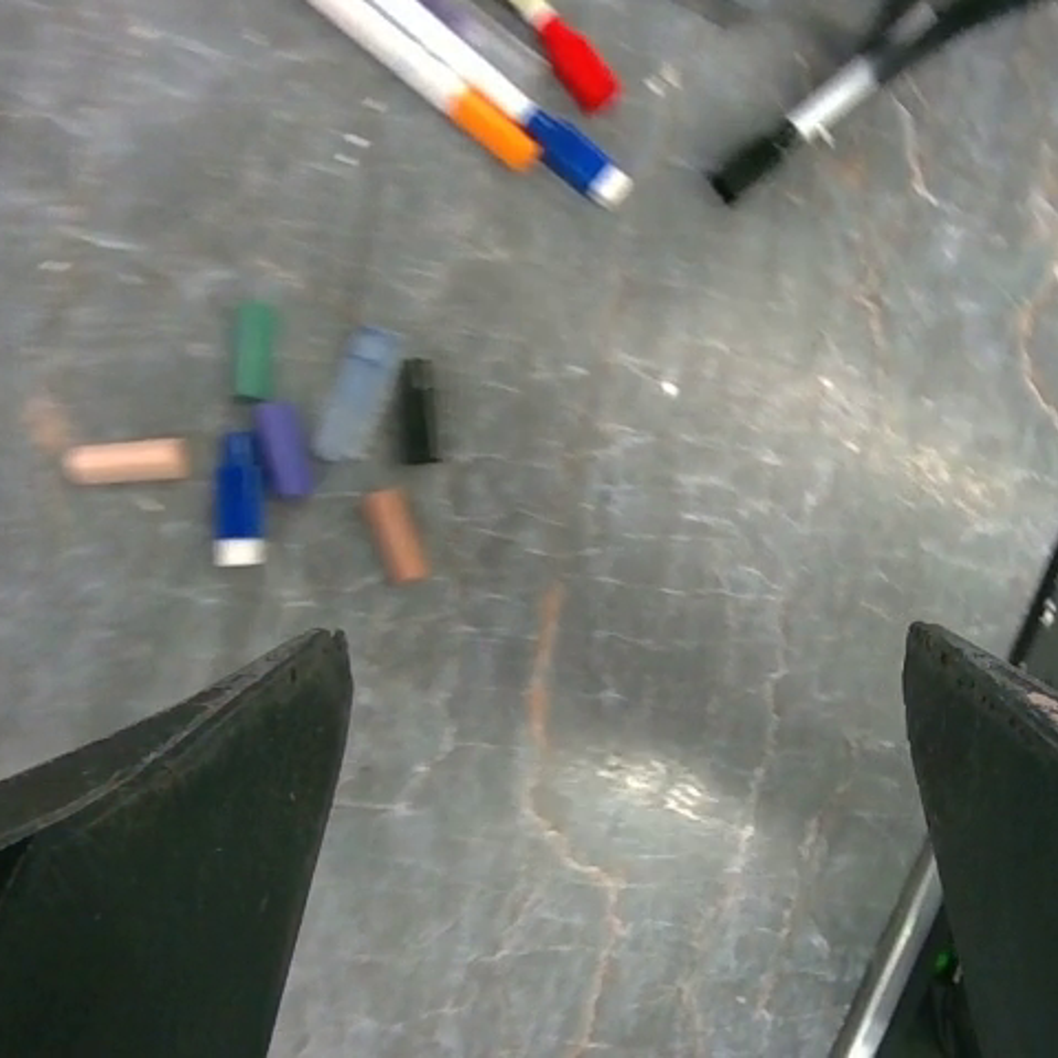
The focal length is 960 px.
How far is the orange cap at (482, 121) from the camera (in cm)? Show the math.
Real size ≈ 3.1 cm
Opposite edges: (456, 98), (529, 162)
Size in the image = √((529 − 456)² + (162 − 98)²) = 97 px
Distance = focal length × real size / size in the image = 960 × 3.1 / 97 = 30.7 cm
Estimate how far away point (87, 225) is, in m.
0.30
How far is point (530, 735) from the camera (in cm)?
32.4
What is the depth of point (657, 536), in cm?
33.3
